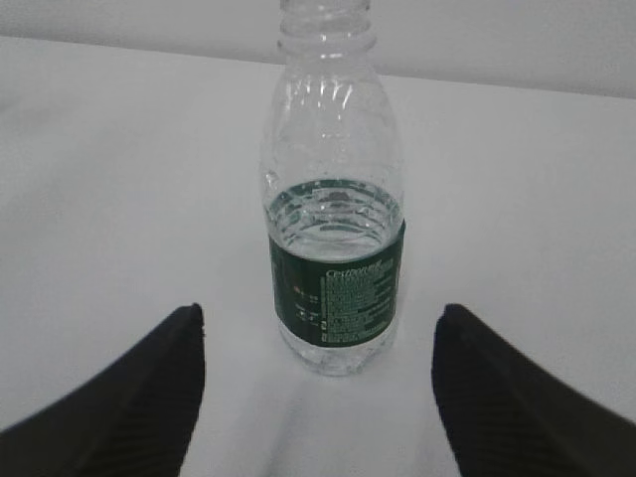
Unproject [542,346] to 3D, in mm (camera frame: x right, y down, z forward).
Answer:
(113, 64, 251)

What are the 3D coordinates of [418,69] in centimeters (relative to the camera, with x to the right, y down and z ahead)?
(10.8, -16.7, 53.8)

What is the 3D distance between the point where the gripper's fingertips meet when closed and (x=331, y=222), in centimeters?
7.0

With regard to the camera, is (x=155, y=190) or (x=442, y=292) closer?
(x=442, y=292)

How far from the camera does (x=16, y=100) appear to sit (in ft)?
1.665

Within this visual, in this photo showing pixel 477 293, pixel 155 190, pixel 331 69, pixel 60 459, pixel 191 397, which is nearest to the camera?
pixel 60 459

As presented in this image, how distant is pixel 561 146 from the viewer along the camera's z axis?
0.402 meters

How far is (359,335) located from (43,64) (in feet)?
1.836

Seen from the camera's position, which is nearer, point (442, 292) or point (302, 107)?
point (302, 107)

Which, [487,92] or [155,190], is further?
[487,92]

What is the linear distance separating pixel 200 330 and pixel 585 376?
203 mm

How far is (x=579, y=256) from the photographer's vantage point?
0.301 metres

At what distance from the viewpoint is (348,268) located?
0.192m

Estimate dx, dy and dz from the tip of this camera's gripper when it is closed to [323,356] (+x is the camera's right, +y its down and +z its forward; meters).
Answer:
(0.003, 0.038, 0.106)

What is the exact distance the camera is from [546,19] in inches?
18.47

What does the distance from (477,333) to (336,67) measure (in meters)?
0.104

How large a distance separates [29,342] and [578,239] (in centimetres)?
32.8

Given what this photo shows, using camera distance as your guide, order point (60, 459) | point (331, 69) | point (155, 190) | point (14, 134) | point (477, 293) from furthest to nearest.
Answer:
1. point (14, 134)
2. point (155, 190)
3. point (477, 293)
4. point (331, 69)
5. point (60, 459)

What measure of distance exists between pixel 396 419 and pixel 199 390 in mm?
134

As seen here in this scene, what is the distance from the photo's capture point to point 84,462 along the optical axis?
6.2cm

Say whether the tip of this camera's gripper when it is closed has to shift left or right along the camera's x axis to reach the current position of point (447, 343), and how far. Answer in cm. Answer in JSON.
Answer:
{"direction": "right", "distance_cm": 2.9}

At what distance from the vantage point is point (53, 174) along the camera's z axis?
0.394 metres

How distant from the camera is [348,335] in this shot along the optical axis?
21.7 centimetres

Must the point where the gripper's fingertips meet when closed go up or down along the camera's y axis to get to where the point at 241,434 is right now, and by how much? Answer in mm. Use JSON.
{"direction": "down", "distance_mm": 70}

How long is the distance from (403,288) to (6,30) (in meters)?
0.706

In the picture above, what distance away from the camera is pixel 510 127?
1.409ft

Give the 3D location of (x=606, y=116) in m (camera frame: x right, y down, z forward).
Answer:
(0.256, -0.093, 0.441)
